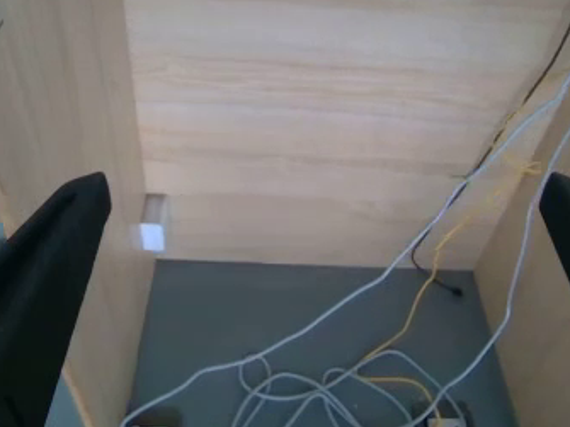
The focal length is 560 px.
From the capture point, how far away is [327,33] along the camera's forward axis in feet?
2.888

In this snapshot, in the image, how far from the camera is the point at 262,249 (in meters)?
1.230

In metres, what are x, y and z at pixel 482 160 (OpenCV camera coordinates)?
(0.368, -0.095, 1.071)

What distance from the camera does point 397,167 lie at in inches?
42.39

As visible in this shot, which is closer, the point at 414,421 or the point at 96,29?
the point at 96,29

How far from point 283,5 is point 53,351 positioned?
810 millimetres

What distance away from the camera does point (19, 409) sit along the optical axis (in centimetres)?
9.2

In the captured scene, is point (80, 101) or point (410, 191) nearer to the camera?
point (80, 101)

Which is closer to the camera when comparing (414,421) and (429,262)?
(414,421)

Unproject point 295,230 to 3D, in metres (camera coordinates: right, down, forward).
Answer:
(0.022, 0.039, 1.192)

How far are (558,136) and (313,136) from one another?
41.9 centimetres

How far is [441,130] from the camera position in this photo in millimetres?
1018

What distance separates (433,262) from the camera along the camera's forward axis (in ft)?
4.190

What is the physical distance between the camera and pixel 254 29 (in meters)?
0.871

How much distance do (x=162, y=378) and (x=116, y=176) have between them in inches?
17.12

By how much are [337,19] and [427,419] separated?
2.387 feet

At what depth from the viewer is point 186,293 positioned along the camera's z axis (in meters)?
1.186
